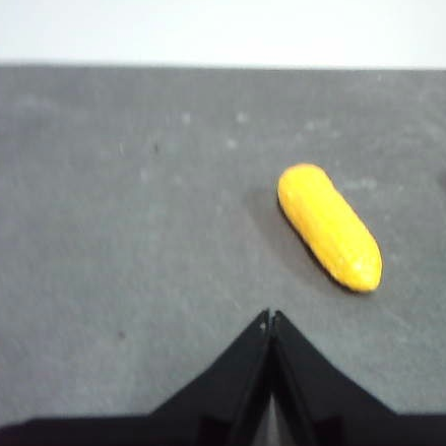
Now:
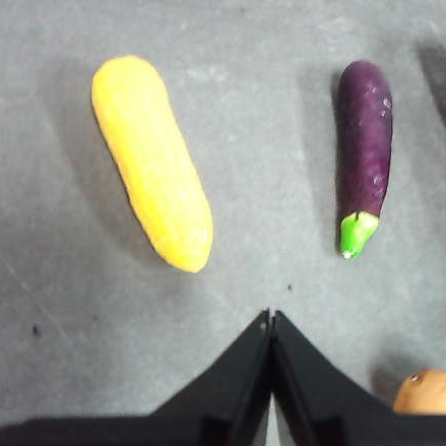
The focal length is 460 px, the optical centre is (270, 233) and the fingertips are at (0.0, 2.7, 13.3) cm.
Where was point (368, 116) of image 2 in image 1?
out of view
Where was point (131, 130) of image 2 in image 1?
[308, 199]
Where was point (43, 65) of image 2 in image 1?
[243, 190]
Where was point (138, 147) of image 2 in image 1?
[314, 207]
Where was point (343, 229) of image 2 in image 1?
out of view
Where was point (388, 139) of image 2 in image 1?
out of view
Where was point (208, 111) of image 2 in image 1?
[365, 204]
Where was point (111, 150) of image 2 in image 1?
[294, 223]
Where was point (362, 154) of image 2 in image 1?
out of view
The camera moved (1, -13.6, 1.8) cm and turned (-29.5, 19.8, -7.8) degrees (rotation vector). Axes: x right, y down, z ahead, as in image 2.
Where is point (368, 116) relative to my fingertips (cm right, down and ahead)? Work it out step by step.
In image 1: out of view, so can't triangulate
Estimated depth ≈ 34.3 cm
Right of the camera = (x - centre x) · depth / focal length = (368 - 270) · 34.3 / 460 = 7.3 cm
Down from the camera = (y - centre y) · depth / focal length = (116 - 233) · 34.3 / 460 = -8.7 cm
Offset = (right, down, depth) - fingertips = (7.3, -8.7, 34.3) - (0.0, 2.7, 13.3) = (7.3, -11.4, 21.0) cm
Would closing now pinch that exact spot? no
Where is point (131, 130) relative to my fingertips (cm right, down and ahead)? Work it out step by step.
In image 1: (308, 199)
Lens distortion: small
Without the rotation = (308, 199) rotated by (29.5, -19.8, 7.8) degrees = (159, -87)
Parallax in y = -87 - 130 = -217 px
Pixels from centre = -87 - 233 = -320 px
Depth = (focal length · move down - pixels from centre · move ahead) / parallax = (460 · (-13.6) - (-320) · 1.8) / (-217) = (-6256 - (-576)) / (-217) = -5680 / (-217) = 26.2 cm
Right of the camera = (x - centre x) · depth / focal length = (131 - 270) · 26.2 / 460 = -7.9 cm
Down from the camera = (y - centre y) · depth / focal length = (130 - 233) · 26.2 / 460 = -5.9 cm
Offset = (right, down, depth) - fingertips = (-7.9, -5.9, 26.2) - (0.0, 2.7, 13.3) = (-7.9, -8.6, 12.9) cm
Would closing now pinch that exact spot? no
